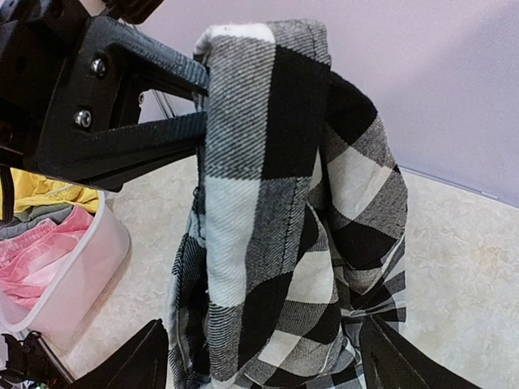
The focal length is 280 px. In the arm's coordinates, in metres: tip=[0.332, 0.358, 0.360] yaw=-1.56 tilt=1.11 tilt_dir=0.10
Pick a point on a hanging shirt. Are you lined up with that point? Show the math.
Hanging shirt: at (268, 203)
Spot straight below the gripper: (305, 368)
Offset right in the picture: about 0.009 m (measured parallel to the ground, though from here the point appears left of the landing spot)
Offset up in the picture: about 0.030 m
Picture right, in the arm's axes = (cos(yaw), sin(yaw)) = (cos(-1.56), sin(-1.56)) = (0.011, -1.000)
Picture up, in the arm's axes = (-sin(yaw), cos(yaw)) = (1.000, 0.011)
Move = offset right * picture right + offset up * picture up = 0.009 * (0.011, -1.000) + 0.030 * (1.000, 0.011) = (0.030, -0.009) m
New position = tip + move = (0.332, 0.358) + (0.030, -0.009) = (0.362, 0.349) m
Length of the move = sqrt(0.030^2 + (-0.009)^2) = 0.031 m
Lined up (within 0.02 m)? 0.031 >= 0.02, so no
